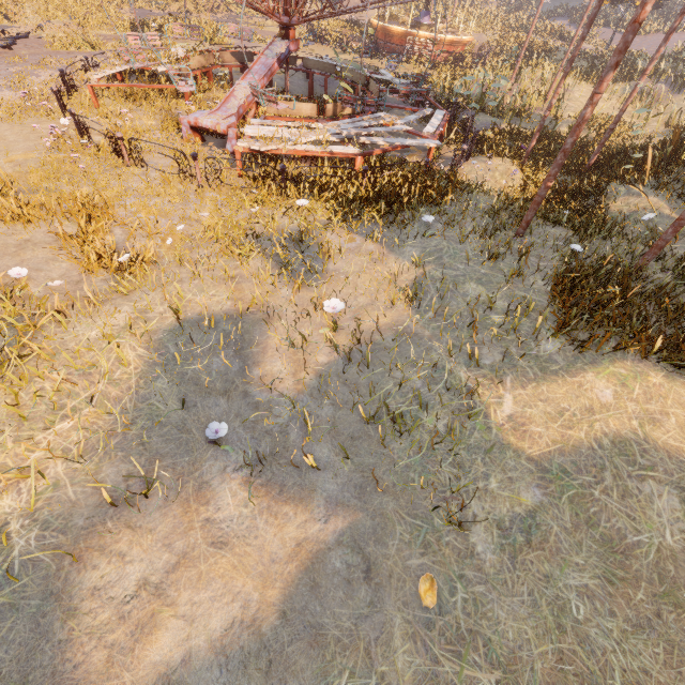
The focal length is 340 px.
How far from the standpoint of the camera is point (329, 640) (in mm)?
2789

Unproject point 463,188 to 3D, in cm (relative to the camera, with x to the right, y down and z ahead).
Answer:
(292, -369, 822)

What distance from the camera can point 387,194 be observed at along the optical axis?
26.1 feet

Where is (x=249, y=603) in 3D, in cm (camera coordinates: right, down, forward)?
(-80, 226, 297)

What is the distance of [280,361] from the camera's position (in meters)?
4.60

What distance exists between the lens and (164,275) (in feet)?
19.1

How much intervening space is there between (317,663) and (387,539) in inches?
43.2

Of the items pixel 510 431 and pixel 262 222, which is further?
pixel 262 222

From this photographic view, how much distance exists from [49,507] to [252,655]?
234 cm

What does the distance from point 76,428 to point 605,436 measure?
6192 millimetres

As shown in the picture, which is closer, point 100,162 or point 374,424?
point 374,424

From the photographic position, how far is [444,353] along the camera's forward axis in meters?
5.00

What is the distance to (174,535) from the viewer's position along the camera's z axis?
3299mm

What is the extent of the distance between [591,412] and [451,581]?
9.26 ft

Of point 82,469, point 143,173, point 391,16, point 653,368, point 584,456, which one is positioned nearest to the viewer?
point 82,469

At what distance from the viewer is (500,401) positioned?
4449 mm

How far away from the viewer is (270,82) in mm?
14953

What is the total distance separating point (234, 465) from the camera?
3.89 m

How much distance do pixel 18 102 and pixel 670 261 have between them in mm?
17358

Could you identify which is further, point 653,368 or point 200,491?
point 653,368

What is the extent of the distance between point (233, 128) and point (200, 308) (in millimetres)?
6658

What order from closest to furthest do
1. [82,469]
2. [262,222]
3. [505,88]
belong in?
[82,469] → [262,222] → [505,88]

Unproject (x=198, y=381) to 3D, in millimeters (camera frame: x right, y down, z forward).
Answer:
(-1919, 521, 4566)
